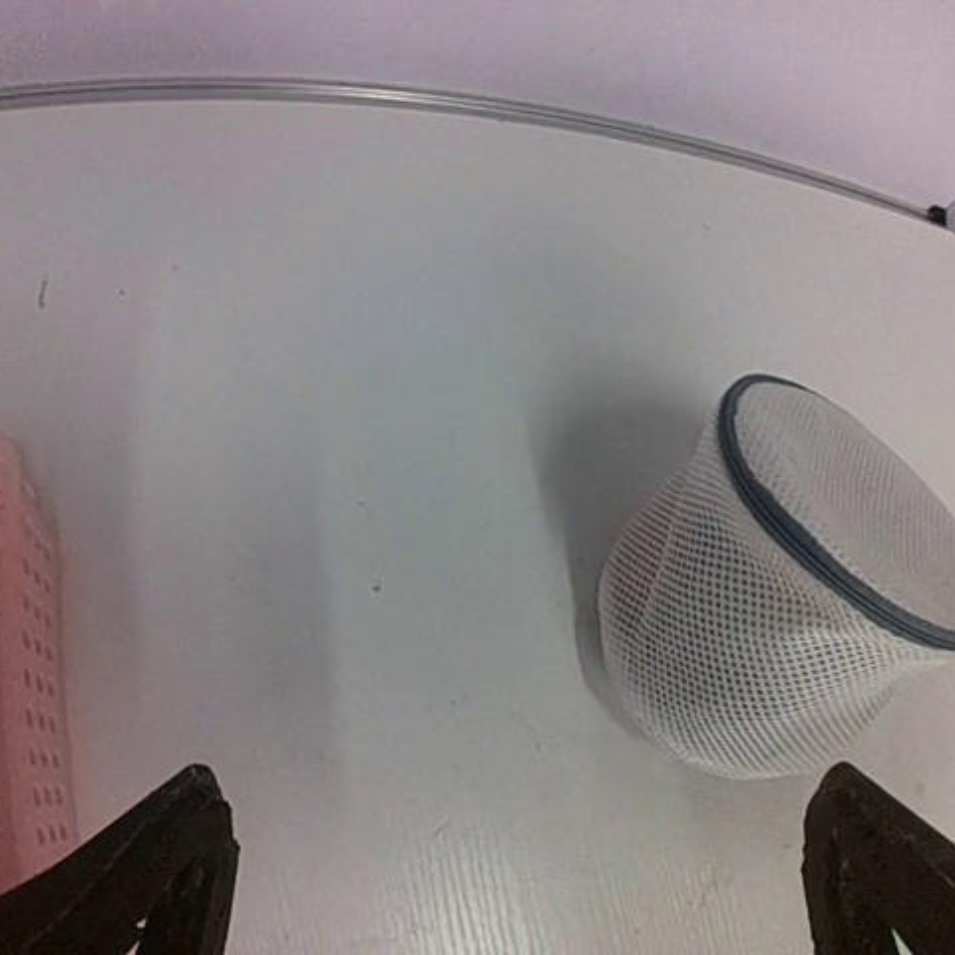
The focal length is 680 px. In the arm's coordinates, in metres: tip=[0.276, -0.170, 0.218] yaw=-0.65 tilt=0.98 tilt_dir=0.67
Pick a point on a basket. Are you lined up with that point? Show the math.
Basket: at (796, 575)
Where the gripper would land if it went straight down: (356, 800)
Gap right in the image ≈ 0.130 m
Gap up in the image ≈ 0.075 m
Image right, in the arm's axes = (cos(yaw), sin(yaw)) = (cos(-0.65), sin(-0.65)) = (0.796, -0.605)
Image up, in the arm's axes = (-sin(yaw), cos(yaw)) = (0.605, 0.796)
Move = gap right × image right + gap up × image up = 0.130 × (0.796, -0.605) + 0.075 × (0.605, 0.796) = (0.149, -0.019) m
New position = tip + move = (0.276, -0.170) + (0.149, -0.019) = (0.425, -0.189) m
Distance to move = √(0.149² + (-0.019)²) = 0.150 m
Lined up (within 0.02 m)? 0.150 ≥ 0.02, so no
